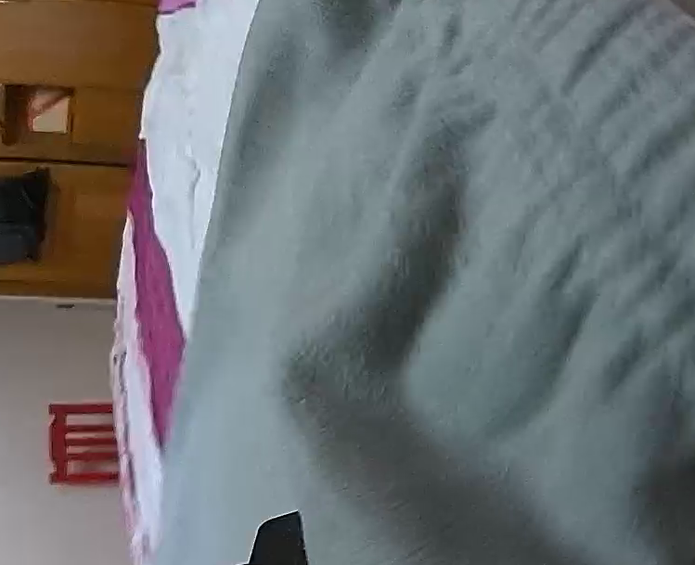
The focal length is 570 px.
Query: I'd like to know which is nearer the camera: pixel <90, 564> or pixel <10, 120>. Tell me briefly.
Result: pixel <90, 564>
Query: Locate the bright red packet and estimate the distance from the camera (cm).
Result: This photo doesn't show any bright red packet.
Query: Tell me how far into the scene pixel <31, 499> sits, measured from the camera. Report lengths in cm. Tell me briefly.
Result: 193 centimeters from the camera.
